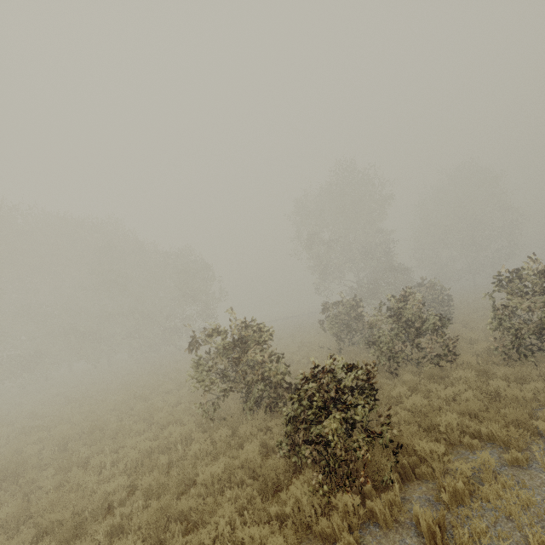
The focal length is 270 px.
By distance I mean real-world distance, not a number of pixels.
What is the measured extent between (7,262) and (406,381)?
3181 cm

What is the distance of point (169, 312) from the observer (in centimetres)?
3375

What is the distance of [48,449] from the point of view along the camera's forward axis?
9680 millimetres

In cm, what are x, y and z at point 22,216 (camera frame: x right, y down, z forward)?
(-2304, -514, 2512)

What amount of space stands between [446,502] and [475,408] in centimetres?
319

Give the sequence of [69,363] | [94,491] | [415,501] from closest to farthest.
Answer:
[415,501], [94,491], [69,363]

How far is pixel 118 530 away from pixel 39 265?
29441 millimetres

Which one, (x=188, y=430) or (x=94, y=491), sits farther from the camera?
(x=188, y=430)

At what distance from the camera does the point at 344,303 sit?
17.2 meters

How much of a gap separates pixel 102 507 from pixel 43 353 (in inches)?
1040

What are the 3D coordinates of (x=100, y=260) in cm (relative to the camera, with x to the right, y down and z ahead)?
(-1730, -124, 2747)

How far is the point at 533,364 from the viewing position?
9.16 meters

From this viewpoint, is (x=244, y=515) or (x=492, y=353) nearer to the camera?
(x=244, y=515)

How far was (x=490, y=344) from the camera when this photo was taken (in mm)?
11352

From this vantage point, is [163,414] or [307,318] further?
[307,318]

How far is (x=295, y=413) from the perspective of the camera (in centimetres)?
591

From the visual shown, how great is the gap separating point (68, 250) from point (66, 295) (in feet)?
15.8

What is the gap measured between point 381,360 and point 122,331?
26.5 meters

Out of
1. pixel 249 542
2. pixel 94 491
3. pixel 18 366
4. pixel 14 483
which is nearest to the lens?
pixel 249 542

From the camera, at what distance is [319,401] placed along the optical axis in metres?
5.27

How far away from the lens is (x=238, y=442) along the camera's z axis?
785 centimetres

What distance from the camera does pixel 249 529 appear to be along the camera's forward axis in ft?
14.2
